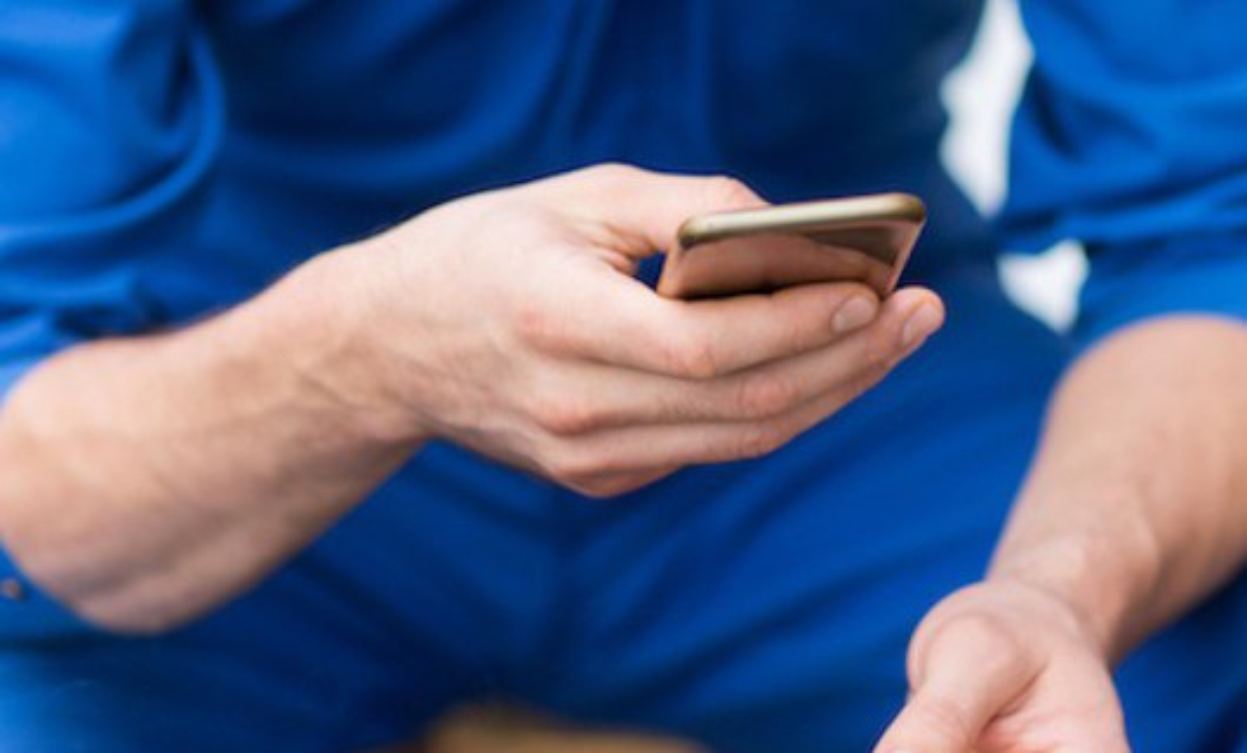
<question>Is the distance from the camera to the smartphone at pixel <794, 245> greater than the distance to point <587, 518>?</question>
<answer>No.</answer>
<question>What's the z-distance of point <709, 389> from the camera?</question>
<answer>About 93.5 centimeters.</answer>
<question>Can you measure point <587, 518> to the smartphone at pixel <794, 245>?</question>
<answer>About 32.0 centimeters.</answer>
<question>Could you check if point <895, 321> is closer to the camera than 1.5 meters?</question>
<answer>Yes.</answer>
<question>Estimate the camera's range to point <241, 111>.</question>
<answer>About 117.8 centimeters.</answer>
